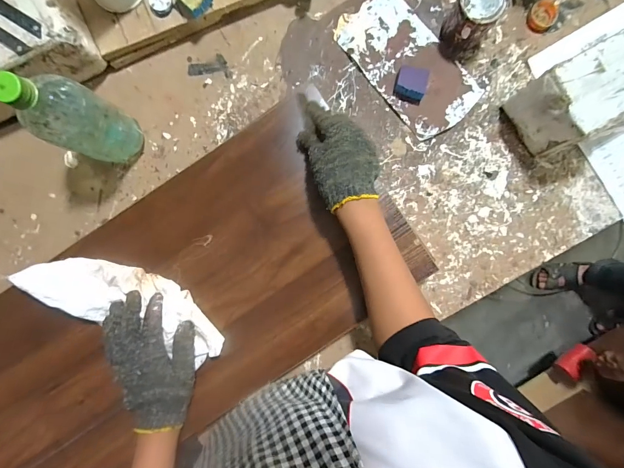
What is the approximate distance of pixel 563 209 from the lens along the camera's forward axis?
0.514 metres

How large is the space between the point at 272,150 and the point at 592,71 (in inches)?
16.57

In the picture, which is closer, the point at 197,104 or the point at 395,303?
the point at 395,303

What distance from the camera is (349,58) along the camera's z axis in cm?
51.6

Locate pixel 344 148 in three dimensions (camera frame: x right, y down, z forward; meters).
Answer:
(0.038, -0.101, 0.385)

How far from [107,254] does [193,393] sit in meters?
0.232

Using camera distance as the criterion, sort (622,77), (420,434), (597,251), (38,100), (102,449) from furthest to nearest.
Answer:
(597,251), (102,449), (622,77), (38,100), (420,434)

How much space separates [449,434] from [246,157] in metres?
0.393

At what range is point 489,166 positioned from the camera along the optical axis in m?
0.514

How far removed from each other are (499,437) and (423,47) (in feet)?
1.733

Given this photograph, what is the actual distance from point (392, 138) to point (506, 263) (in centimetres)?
26.4

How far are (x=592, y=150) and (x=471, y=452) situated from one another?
1.779 feet

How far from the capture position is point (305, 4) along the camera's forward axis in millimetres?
517

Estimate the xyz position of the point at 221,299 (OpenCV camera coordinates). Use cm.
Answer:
(-12.8, 9.3, 46.5)

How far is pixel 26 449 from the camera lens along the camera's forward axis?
18.52 inches

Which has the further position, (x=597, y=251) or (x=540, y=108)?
(x=597, y=251)

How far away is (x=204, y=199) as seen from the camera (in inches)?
18.16

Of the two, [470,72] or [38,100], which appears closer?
[38,100]

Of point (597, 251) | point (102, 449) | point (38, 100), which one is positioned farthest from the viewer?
point (597, 251)

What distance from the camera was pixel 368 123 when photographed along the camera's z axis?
518 mm

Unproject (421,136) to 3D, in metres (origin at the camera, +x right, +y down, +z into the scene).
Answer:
(0.173, -0.154, 0.515)

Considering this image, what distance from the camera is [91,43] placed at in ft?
1.494

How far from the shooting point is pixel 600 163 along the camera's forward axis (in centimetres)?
52.7
